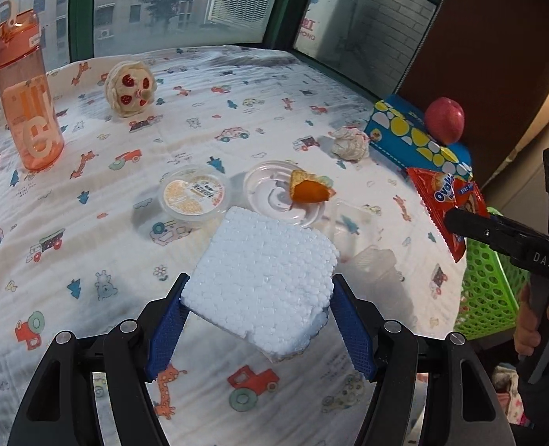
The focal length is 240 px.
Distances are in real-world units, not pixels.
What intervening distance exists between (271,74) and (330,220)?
0.444 m

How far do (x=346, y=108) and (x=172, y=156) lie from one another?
0.423 metres

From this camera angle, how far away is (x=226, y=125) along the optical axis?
0.346 meters

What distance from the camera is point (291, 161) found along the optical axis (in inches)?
13.08

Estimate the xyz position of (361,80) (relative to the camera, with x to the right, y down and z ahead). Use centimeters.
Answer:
(45.4, -71.7, 101.9)

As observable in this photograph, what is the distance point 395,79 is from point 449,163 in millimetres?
936

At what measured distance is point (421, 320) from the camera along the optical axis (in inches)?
9.07

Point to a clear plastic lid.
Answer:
[283,194]

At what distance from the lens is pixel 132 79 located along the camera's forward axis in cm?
25.7

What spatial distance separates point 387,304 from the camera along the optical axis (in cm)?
23.7

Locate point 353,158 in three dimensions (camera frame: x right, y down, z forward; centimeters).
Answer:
(12.7, -10.3, 36.5)

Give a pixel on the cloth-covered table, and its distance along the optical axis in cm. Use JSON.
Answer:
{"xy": [63, 276], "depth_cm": 15.8}

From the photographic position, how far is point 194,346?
169mm

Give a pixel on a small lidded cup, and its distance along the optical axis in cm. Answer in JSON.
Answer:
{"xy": [194, 194], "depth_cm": 21.8}

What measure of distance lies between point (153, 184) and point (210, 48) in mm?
509

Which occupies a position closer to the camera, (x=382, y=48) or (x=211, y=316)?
(x=211, y=316)

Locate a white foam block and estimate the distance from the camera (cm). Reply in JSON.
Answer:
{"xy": [264, 272], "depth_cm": 10.5}

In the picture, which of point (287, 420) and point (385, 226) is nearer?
point (287, 420)

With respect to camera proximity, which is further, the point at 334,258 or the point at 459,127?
the point at 459,127

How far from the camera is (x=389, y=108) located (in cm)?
36.9

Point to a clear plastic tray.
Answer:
(354,221)

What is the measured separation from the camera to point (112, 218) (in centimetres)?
20.8

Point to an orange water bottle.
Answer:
(24, 92)
